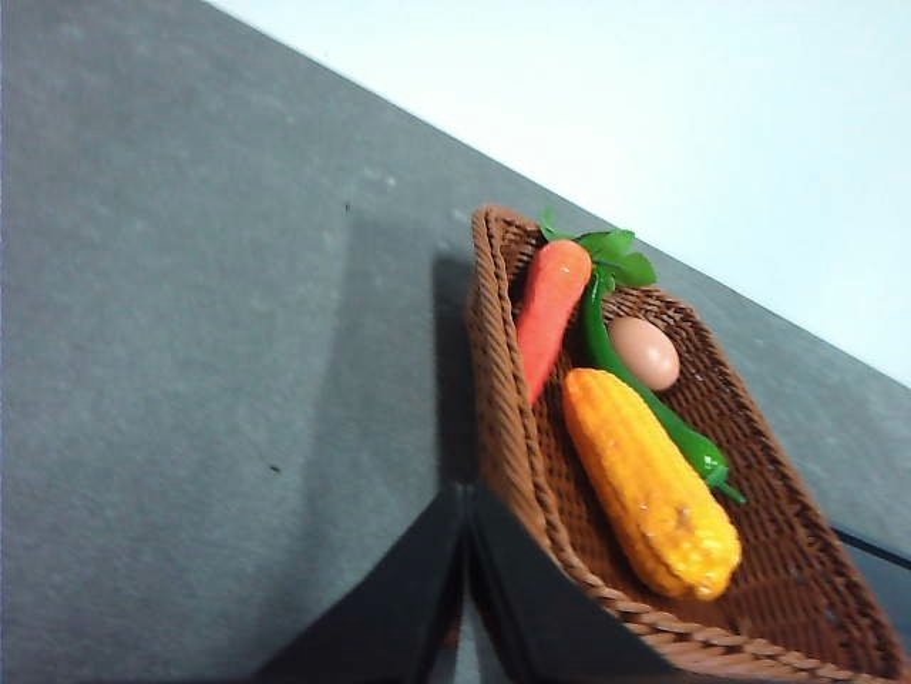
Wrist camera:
1. To grab the green pepper @ 693,445, do I steer left or right?
I'd say right.
2. What planar nudge makes the fingers point straight at the brown wicker basket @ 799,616?
Roughly 15.7 cm to the right and 15.9 cm down.
3. How far the fingers are from the corn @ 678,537?
About 18.8 cm.
4. tcp to the brown wicker basket along the approach axis, how far
Around 13.8 cm forward.
5. From the camera, how far is the green pepper @ 693,445?
Estimated at 36.8 cm.
